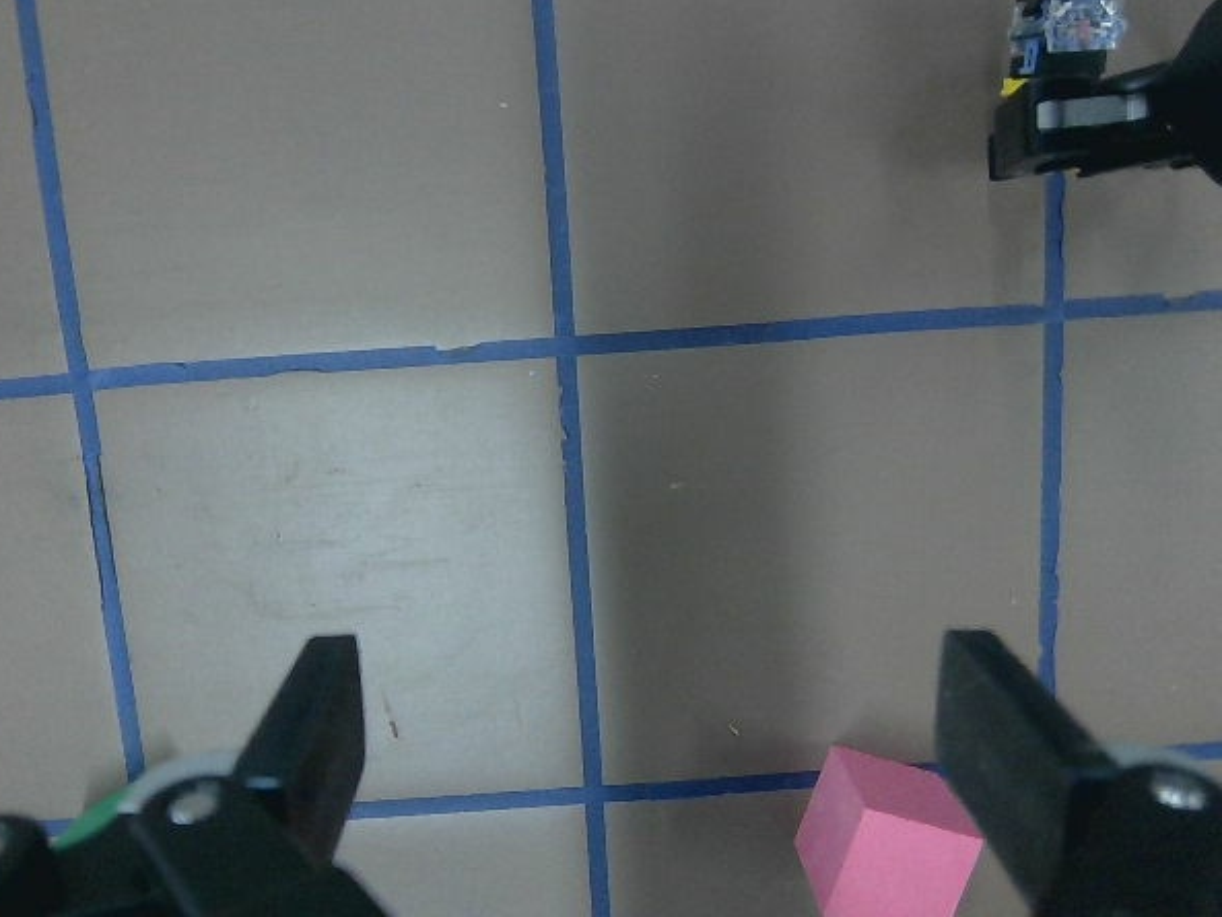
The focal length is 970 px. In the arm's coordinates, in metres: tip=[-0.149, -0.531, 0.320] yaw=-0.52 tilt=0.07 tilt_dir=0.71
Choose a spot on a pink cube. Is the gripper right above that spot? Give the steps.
Pink cube: at (889, 845)
Spot straight below the gripper: (601, 409)
Error right in the picture ≈ 0.130 m
Error up in the picture ≈ -0.199 m
Picture right, in the arm's axes = (cos(yaw), sin(yaw)) = (cos(-0.52), sin(-0.52)) = (0.868, -0.497)
Picture up, in the arm's axes = (-sin(yaw), cos(yaw)) = (0.497, 0.868)
Move = error right * picture right + error up * picture up = 0.130 * (0.868, -0.497) + (-0.199) * (0.497, 0.868) = (0.014, -0.237) m
New position = tip + move = (-0.149, -0.531) + (0.014, -0.237) = (-0.135, -0.768) m
Length of the move = sqrt(0.014^2 + (-0.237)^2) = 0.237 m
Lined up (within 0.02 m)? 0.237 >= 0.02, so no
